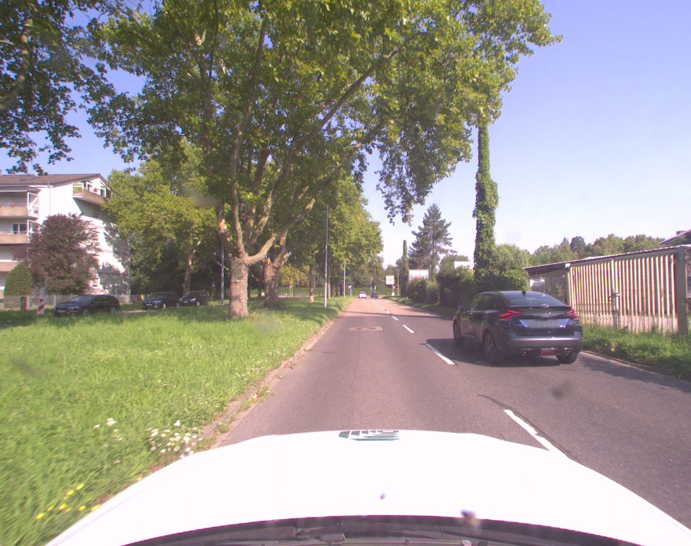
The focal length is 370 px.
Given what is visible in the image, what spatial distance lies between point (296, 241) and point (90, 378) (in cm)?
2210

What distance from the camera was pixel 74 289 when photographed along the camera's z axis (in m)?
36.2

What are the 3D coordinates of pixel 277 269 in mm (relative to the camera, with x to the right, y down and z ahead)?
(-3946, -175, 22317)

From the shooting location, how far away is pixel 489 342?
732cm

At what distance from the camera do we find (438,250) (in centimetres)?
7085

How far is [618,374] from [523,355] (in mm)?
1682

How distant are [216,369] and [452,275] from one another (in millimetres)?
21961

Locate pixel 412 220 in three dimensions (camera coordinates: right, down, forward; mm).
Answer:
(4122, -3126, 22488)

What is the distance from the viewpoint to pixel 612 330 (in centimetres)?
903

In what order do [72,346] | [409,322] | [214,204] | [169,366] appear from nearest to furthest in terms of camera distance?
[169,366]
[72,346]
[214,204]
[409,322]

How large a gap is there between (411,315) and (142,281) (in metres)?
59.5

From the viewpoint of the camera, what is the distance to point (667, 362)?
6.37 meters

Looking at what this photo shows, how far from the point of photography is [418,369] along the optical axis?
7.13 meters

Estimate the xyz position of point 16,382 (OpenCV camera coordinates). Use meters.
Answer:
(-3.90, 1.29, 4.58)

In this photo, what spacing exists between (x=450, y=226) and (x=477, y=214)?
5586 cm

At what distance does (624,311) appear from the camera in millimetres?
9153

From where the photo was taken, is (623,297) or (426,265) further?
(426,265)

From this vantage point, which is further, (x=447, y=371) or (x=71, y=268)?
(x=71, y=268)

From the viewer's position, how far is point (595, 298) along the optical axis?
34.2ft

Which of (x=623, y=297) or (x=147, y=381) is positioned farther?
(x=623, y=297)

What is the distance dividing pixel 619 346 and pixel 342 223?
25.9 m

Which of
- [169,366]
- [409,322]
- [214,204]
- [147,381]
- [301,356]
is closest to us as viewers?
[147,381]

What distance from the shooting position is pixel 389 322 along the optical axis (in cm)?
1821
